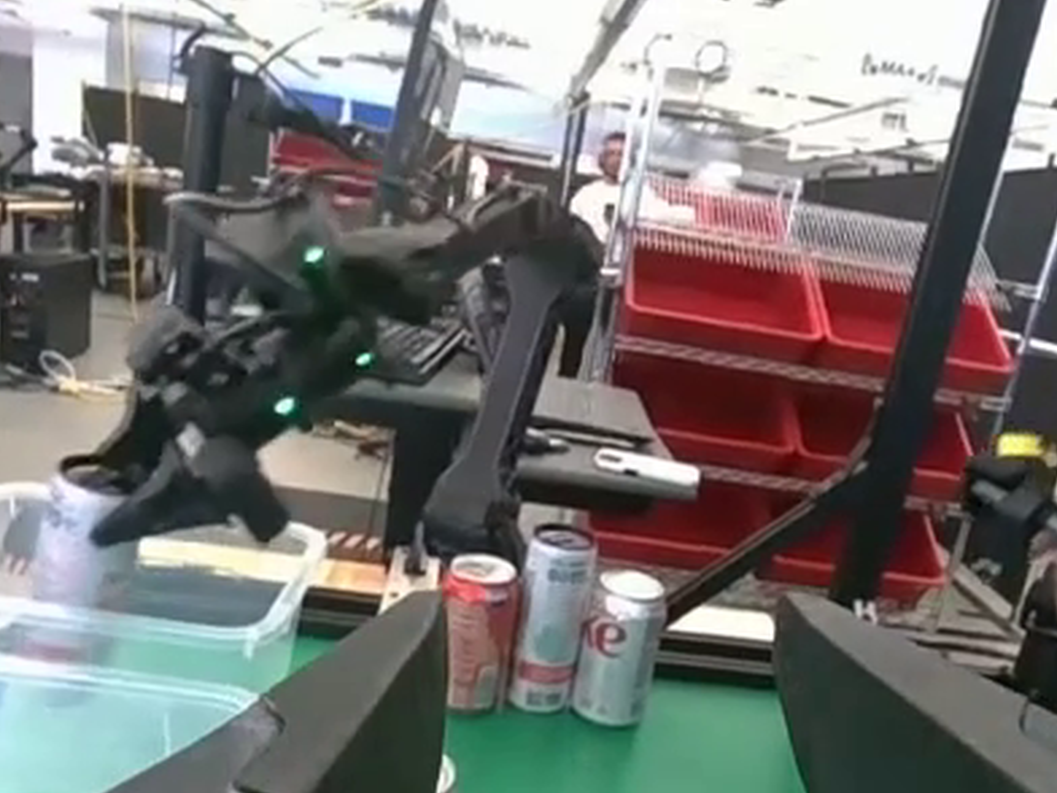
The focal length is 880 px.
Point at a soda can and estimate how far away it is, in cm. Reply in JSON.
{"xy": [626, 624], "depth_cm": 70.4}
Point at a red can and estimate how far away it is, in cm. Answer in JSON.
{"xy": [484, 575], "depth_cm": 70.4}
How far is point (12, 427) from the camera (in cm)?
362.1
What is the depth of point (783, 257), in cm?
265.2
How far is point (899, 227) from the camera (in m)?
2.84
